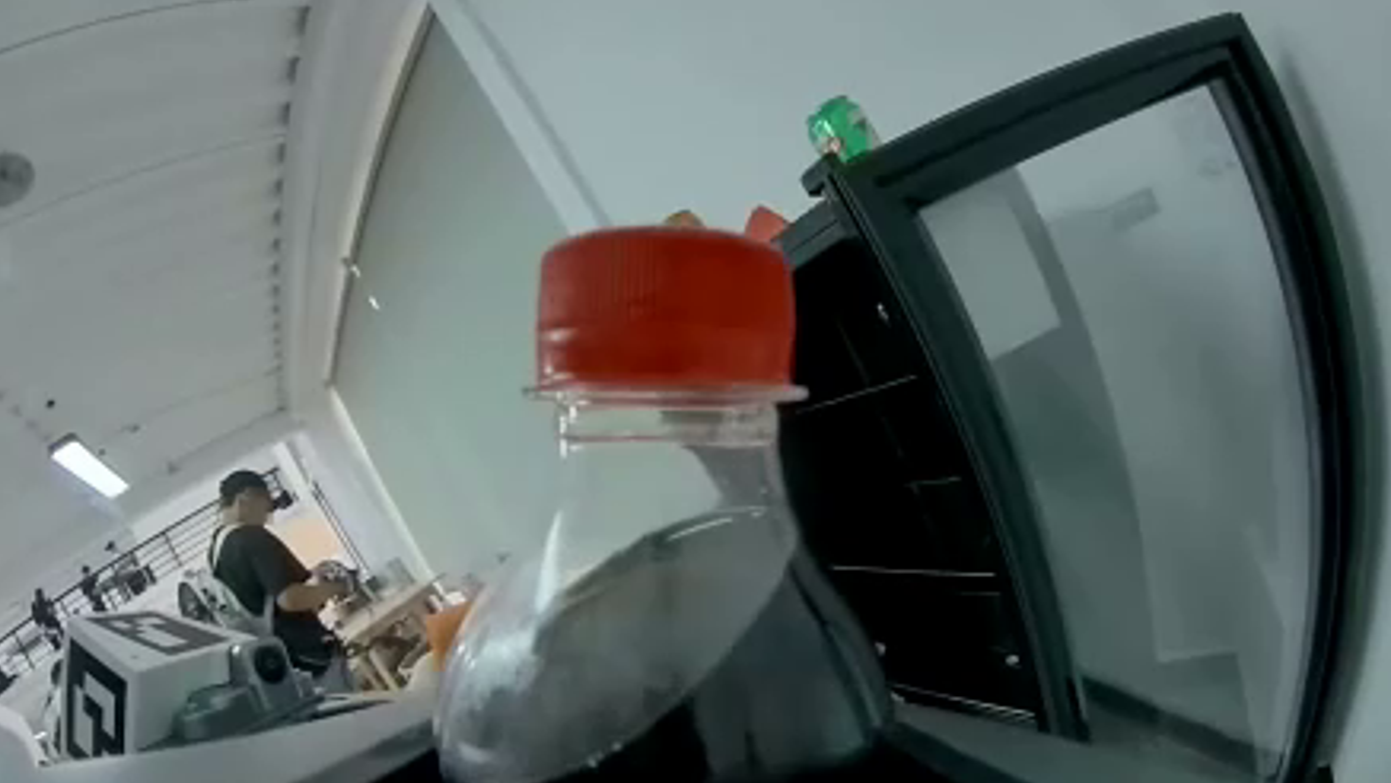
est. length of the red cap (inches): 1.8
